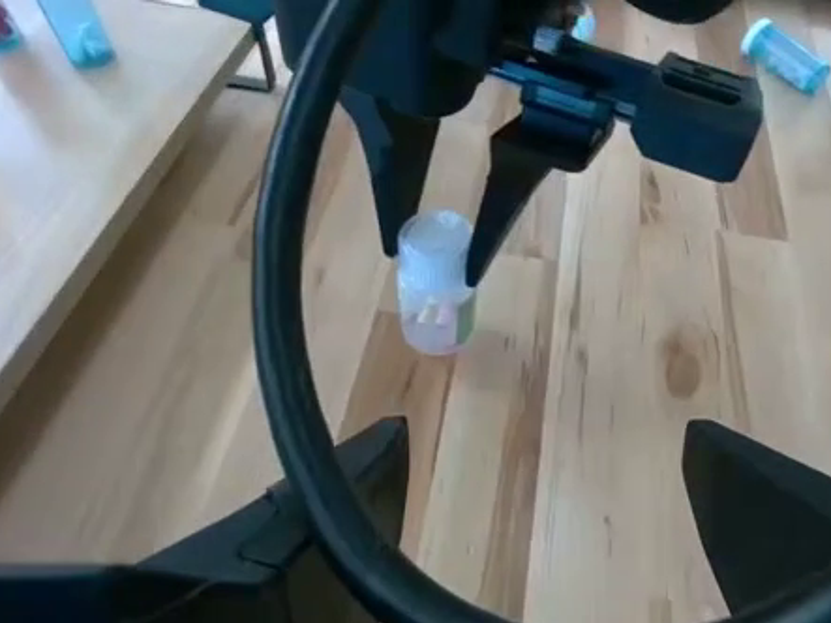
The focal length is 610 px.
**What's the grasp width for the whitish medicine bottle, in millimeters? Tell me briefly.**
Best guess: 30 millimeters.

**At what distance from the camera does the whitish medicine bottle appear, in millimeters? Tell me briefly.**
Roughly 250 millimeters.

